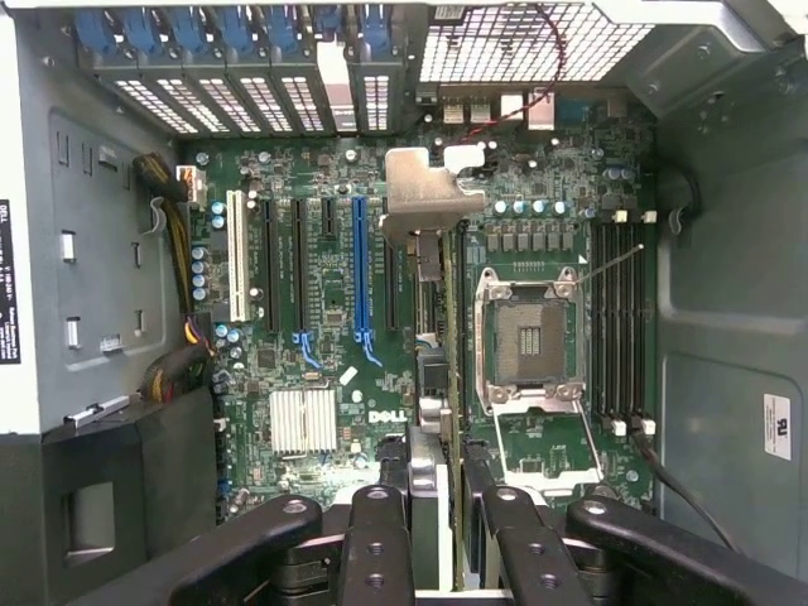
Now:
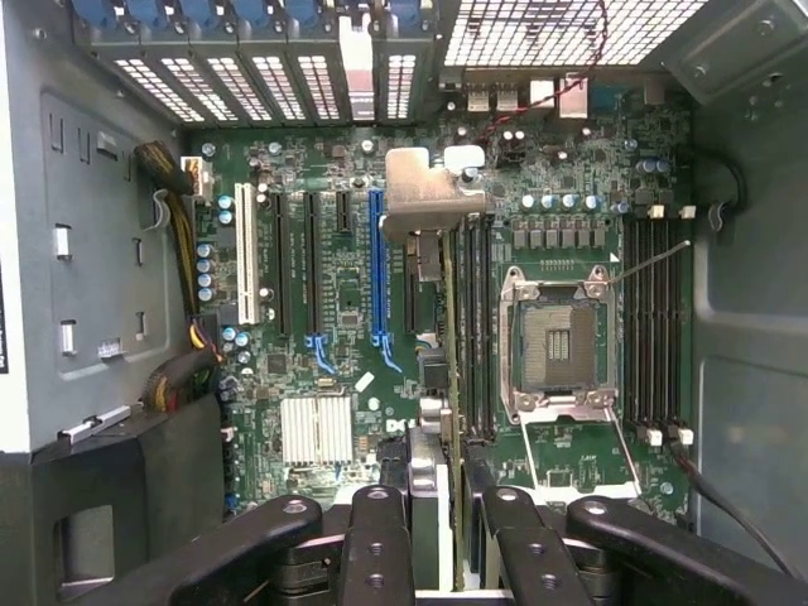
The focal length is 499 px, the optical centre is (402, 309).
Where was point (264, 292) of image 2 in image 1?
[254, 291]
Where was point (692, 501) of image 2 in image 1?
[656, 488]
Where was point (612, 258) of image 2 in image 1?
[581, 260]
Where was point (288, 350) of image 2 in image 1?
[277, 346]
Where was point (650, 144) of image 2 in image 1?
[616, 153]
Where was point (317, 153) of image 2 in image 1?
[304, 162]
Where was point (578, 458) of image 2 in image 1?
[549, 448]
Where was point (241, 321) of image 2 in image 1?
[233, 318]
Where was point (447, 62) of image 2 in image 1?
[423, 78]
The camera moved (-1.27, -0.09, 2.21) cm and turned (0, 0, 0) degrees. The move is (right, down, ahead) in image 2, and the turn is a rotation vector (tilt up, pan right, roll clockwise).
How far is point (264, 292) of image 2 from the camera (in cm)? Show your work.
Same point in image 1: (254, 291)
Lens distortion: small
With the camera's turn undone = (254, 291) rotated by (0, 0, 0) degrees = (254, 291)
Shift in x = 254 - 264 = -10 px
Pixels from centre = 254 - 402 = -148 px
Depth = (focal length · move right - pixels from centre · move ahead) / shift = (499 · (-1.27) - (-148) · 2.21) / (-10) = (-633.73 - (-327.08)) / (-10) = -306.65 / (-10) = 30.7 cm
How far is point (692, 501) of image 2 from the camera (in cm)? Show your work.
Same point in image 1: (656, 488)
Lens distortion: small
With the camera's turn undone = (656, 488) rotated by (0, 0, 0) degrees = (656, 488)
Shift in x = 656 - 692 = -36 px
Pixels from centre = 656 - 402 = 254 px
Depth = (focal length · move right - pixels from centre · move ahead) / shift = (499 · (-1.27) - 254 · 2.21) / (-36) = (-633.73 - 561.34) / (-36) = -1195.07 / (-36) = 33.2 cm
